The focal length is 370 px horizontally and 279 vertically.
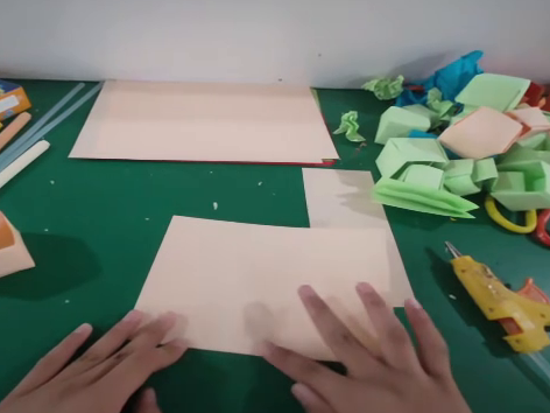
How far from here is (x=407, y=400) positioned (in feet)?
0.822

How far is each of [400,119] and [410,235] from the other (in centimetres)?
19.9

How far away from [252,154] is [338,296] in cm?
23.6

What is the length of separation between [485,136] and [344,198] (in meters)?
0.179

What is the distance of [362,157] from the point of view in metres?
0.479

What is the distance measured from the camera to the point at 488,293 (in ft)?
1.144

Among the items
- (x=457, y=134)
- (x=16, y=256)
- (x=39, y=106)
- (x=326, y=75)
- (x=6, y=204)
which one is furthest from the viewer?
(x=326, y=75)

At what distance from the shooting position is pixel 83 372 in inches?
10.00

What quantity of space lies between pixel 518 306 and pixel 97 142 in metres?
0.481

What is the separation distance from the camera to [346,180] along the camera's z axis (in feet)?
1.478

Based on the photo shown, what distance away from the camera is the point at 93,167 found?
0.413 m

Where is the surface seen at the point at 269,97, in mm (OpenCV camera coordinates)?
(-8, -217, 537)

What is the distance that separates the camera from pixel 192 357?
29.8 cm

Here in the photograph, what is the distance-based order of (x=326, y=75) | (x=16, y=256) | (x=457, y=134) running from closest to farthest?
(x=16, y=256) → (x=457, y=134) → (x=326, y=75)

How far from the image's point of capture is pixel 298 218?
1.307 feet

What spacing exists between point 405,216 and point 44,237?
0.369m

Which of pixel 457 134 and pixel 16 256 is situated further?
pixel 457 134

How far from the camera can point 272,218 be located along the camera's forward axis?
0.396 metres

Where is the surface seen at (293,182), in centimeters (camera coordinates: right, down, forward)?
(2.1, -3.9, 43.6)

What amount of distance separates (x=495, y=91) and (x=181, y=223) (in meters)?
0.424

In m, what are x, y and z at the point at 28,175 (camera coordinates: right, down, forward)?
(-0.269, -0.046, 0.394)

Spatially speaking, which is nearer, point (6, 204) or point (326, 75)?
point (6, 204)
